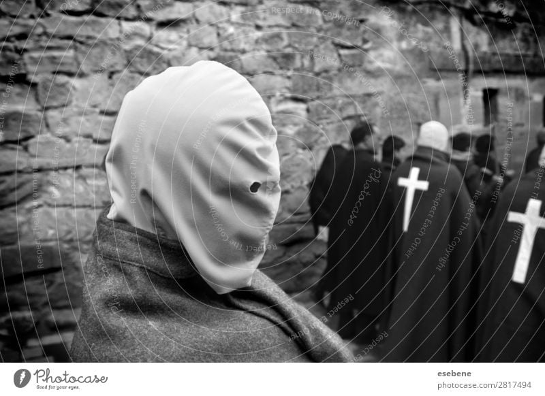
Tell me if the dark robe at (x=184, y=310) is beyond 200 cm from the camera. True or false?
False.
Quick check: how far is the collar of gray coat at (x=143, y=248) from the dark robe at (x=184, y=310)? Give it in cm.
About 9.9 cm.
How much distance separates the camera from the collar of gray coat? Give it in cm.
About 102.9 cm.
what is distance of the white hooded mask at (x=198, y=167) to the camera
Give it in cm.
About 101.7 cm.
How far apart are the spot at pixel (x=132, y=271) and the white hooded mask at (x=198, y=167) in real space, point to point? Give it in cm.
About 15.3 cm.
